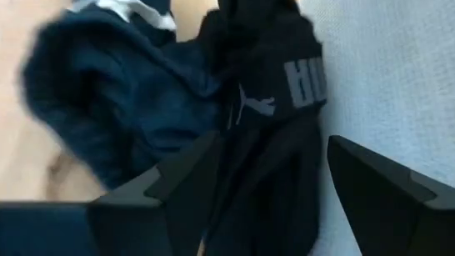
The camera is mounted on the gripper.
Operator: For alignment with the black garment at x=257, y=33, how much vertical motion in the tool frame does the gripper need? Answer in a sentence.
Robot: Measured in the wrist cam image, the black garment at x=257, y=33's vertical distance from the end effector's aim line is 4.1 centimetres up.
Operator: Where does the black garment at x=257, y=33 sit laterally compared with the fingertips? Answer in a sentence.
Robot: The side-to-side move that centers the gripper on the black garment at x=257, y=33 is 0.5 centimetres to the left.
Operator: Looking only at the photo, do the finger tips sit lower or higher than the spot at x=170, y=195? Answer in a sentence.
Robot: The finger tips are higher in the photo.
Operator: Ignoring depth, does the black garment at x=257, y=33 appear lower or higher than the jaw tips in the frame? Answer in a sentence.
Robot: In the frame, the black garment at x=257, y=33 appears higher than the jaw tips.
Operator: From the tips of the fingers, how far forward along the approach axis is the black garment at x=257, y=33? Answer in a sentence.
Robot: The gripper's remaining advance to be level with the black garment at x=257, y=33 is 5.5 centimetres.
